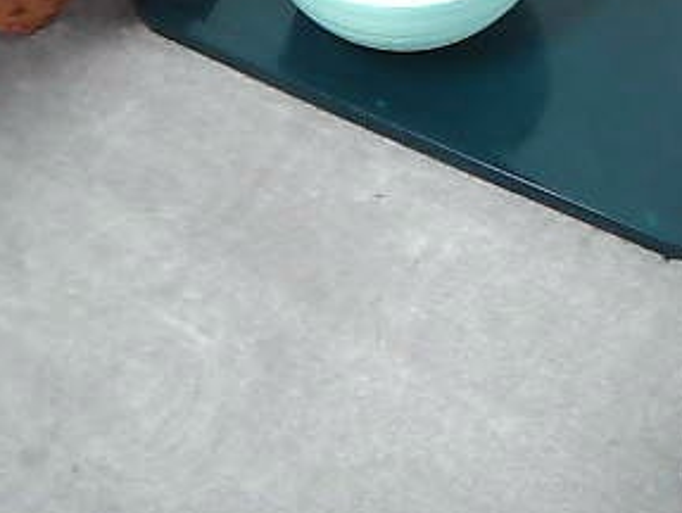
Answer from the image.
* **the surface at [333, 359] / the surface at [469, 1] distance:** 0.131 m
* **estimated 3D distance, the surface at [8, 395] to the surface at [478, 309]:** 0.164 m
* **the surface at [469, 1] depth value:** 0.365 m
* **the surface at [333, 55] distance from viewpoint:** 0.423 m
